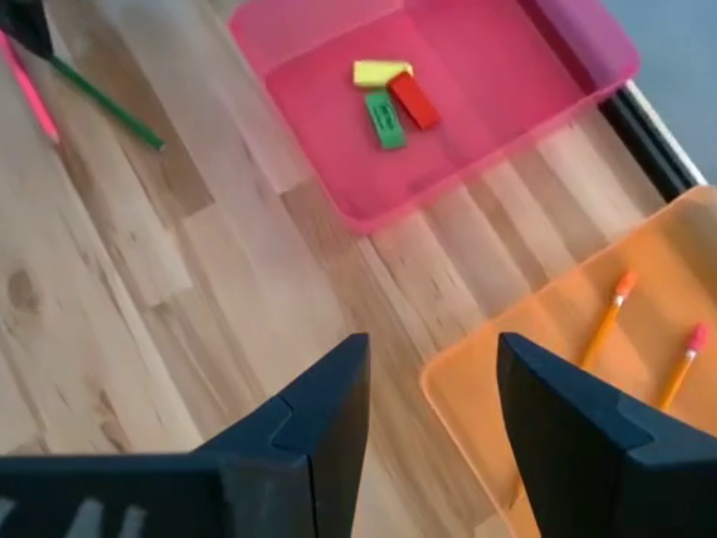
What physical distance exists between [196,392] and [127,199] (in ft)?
0.522

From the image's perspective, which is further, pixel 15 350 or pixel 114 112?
pixel 114 112

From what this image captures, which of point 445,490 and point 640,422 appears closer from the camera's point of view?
point 640,422

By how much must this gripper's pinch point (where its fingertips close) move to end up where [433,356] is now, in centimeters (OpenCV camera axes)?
(3.9, 4.7, 25.4)

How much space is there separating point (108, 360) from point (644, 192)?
442 mm

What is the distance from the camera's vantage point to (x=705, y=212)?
338 millimetres

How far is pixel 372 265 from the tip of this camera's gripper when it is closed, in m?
0.271

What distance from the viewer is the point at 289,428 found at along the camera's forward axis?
65 mm

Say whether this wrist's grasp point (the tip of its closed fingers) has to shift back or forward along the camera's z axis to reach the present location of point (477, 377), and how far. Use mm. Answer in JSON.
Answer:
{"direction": "forward", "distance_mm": 251}

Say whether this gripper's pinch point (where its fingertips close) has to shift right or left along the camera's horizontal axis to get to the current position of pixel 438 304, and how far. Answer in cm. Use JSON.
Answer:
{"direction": "right", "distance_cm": 4.4}

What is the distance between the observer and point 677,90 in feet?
4.564

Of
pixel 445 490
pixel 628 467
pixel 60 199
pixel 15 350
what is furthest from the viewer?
pixel 60 199

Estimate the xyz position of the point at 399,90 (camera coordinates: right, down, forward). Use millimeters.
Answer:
(34, -146, 395)

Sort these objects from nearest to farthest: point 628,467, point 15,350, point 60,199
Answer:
point 628,467
point 15,350
point 60,199

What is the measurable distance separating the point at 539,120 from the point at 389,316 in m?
0.211

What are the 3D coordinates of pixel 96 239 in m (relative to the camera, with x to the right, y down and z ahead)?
(-0.198, -0.022, 0.382)

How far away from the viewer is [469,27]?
42.2 centimetres

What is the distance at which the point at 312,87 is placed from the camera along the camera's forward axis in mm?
411

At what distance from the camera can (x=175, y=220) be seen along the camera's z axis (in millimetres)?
386

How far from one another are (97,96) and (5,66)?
81 mm

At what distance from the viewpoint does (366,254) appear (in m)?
0.380

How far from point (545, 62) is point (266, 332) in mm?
330

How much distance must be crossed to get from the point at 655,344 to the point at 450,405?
0.170 meters

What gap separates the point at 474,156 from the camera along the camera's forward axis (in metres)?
0.396

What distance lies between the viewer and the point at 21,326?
36.8cm

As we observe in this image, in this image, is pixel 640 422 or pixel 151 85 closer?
pixel 640 422

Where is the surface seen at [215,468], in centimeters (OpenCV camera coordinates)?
(-1.0, 1.4, 3.6)
